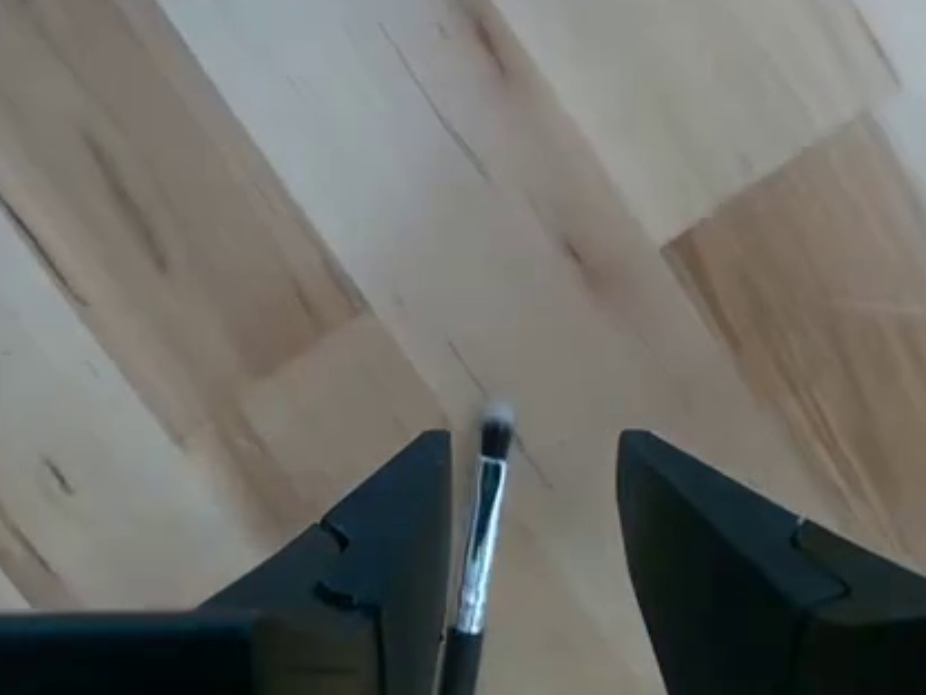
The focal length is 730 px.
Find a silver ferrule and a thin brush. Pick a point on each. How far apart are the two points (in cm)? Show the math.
Silver ferrule: at (480, 542), depth ≈ 12.1 cm
Thin brush: at (496, 429), depth ≈ 11.8 cm
Difference in the image plane ≈ 2.0 cm
Depth difference = 12.1 - 11.8 = 0.3 cm
Total distance = sqrt(difference in the image plane^2 + depth difference^2) = sqrt(2.0^2 + 0.3^2) = 2.0 cm
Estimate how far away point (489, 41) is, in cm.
10.8
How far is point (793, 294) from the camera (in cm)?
11.1
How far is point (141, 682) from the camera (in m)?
0.035
